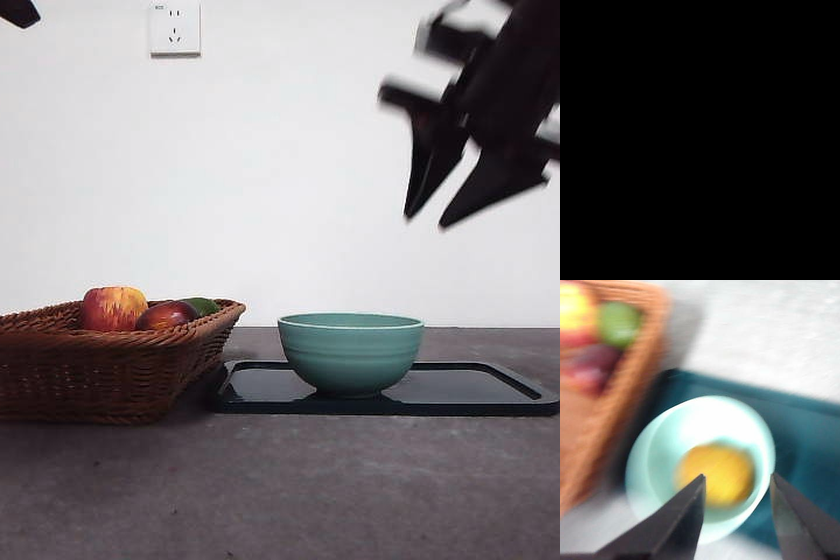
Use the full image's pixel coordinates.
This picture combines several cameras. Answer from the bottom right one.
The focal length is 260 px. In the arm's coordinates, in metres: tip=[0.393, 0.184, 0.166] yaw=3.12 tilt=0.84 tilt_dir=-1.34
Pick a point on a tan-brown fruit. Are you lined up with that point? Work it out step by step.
Tan-brown fruit: at (715, 474)
Where the gripper would land if lowered vertically: (775, 512)
Error right in the picture: about -0.046 m
Error up in the picture: about 0.027 m
Picture right, in the arm's axes = (cos(yaw), sin(yaw)) = (cos(3.12), sin(3.12)) = (-1.000, 0.022)
Picture up, in the arm's axes = (-sin(yaw), cos(yaw)) = (-0.022, -1.000)
Move = error right * picture right + error up * picture up = -0.046 * (-1.000, 0.022) + 0.027 * (-0.022, -1.000) = (0.045, -0.028) m
Goal = tip + move = (0.393, 0.184) + (0.045, -0.028) = (0.438, 0.156) m
Length of the move = sqrt(0.045^2 + (-0.028)^2) = 0.053 m
Lined up (within 0.02 m)? 0.053 >= 0.02, so no
